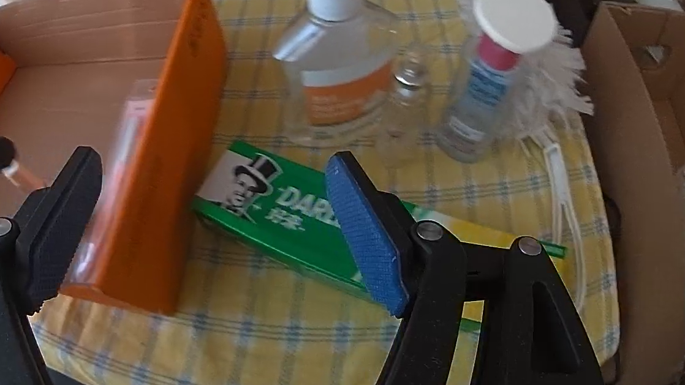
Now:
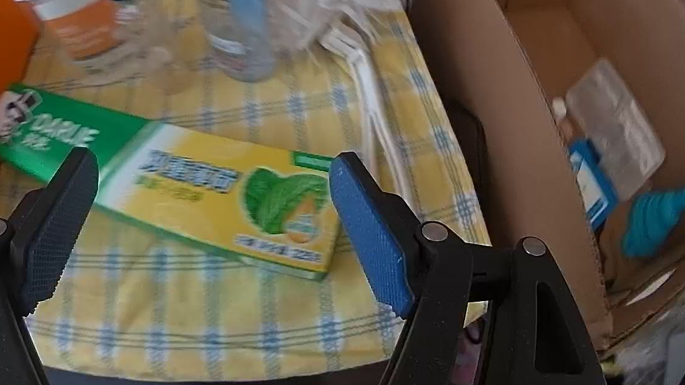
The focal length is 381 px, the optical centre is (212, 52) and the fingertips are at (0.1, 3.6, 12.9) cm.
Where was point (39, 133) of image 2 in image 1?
[288, 209]
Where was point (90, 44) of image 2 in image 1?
[338, 114]
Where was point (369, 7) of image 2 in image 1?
[572, 108]
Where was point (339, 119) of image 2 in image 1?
[534, 203]
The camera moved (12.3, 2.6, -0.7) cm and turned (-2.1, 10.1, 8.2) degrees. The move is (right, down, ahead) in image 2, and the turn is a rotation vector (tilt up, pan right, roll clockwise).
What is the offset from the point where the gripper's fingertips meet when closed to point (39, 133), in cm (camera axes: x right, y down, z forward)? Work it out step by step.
In image 1: (288, 209)
Lens distortion: too large to triangulate
Estimated depth: about 20.5 cm
Right of the camera: about -10.2 cm
Down from the camera: about 4.7 cm
Offset = (right, down, depth) - fingertips = (-10.2, 4.7, 20.5) - (0.1, 3.6, 12.9) = (-10.3, 1.1, 7.6) cm
Would the fingertips close on that exact spot? no
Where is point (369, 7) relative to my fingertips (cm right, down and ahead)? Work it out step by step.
In image 1: (572, 108)
Lens distortion: too large to triangulate
Estimated depth: about 24.2 cm
Right of the camera: about 10.7 cm
Down from the camera: about -3.1 cm
Offset = (right, down, depth) - fingertips = (10.7, -3.1, 24.2) - (0.1, 3.6, 12.9) = (10.6, -6.7, 11.3) cm
Would the fingertips close on that exact spot? no
